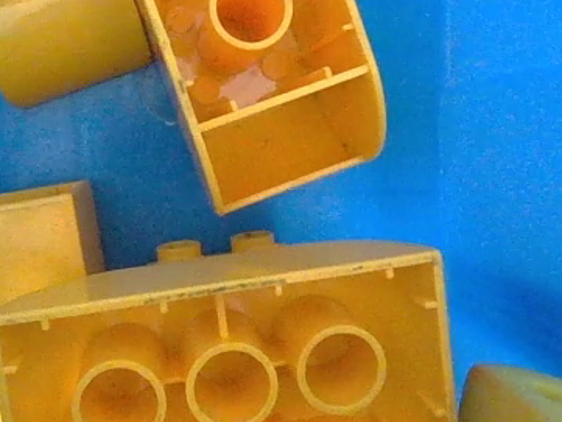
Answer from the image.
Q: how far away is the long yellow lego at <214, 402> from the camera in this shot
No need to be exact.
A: 9 cm
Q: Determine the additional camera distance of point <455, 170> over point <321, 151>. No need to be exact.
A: 3 cm
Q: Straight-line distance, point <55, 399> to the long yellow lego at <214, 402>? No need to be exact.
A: 2 cm
